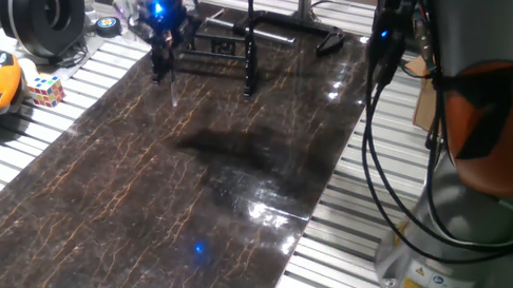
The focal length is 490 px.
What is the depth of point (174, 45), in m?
0.909
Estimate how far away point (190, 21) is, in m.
0.860
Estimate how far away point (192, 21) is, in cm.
86.0
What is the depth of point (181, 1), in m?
0.807
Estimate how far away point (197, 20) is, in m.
0.856
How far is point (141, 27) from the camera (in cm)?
87.0
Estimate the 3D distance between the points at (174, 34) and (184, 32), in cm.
3.4
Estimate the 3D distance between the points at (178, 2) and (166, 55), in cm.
14.6
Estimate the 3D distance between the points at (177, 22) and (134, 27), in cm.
7.8
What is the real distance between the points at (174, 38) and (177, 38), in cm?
0.9
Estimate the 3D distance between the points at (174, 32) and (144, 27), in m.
0.061
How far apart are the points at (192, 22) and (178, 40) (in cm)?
4.9
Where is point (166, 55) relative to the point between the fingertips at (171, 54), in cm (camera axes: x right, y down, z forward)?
-0.8, 0.6, -1.4
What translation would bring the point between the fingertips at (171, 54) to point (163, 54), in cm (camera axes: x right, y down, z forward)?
-1.5, 0.3, -1.1
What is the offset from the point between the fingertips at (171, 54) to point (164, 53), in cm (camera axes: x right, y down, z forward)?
-1.2, 0.4, -2.0
